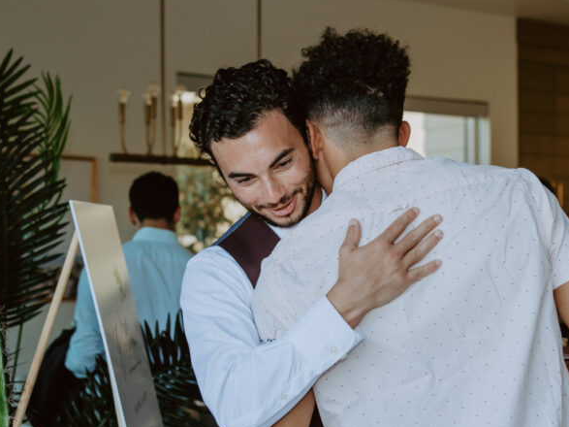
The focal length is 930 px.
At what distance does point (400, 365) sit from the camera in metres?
1.30

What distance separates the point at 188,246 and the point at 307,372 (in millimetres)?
4276

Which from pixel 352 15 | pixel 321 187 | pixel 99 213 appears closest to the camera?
pixel 321 187

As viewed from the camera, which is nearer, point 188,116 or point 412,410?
point 412,410

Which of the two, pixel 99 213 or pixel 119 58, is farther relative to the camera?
pixel 119 58

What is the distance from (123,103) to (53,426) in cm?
180

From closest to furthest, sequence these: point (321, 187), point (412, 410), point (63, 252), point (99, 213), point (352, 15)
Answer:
point (412, 410), point (321, 187), point (99, 213), point (63, 252), point (352, 15)

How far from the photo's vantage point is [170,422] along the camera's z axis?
2.89m

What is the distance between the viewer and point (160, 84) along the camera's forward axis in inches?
211

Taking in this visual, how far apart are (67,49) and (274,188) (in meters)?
3.74

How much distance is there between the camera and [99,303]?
80.8 inches

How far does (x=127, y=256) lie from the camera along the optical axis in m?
3.58

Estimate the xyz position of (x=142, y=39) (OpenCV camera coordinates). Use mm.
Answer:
(-809, -988, 5323)

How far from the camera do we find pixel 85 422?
2.73m

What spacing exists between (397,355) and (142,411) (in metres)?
1.10

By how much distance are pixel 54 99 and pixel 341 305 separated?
210 centimetres

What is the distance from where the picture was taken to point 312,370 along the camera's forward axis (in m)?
1.31

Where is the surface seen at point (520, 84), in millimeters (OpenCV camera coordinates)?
(1792, -976, 7023)

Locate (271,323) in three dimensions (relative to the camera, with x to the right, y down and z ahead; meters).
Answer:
(-0.02, 0.17, 1.43)

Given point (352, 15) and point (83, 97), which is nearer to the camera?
point (83, 97)

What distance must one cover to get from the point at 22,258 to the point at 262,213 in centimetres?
126

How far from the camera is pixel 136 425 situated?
6.88 feet

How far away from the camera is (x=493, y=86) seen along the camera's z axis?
22.4ft
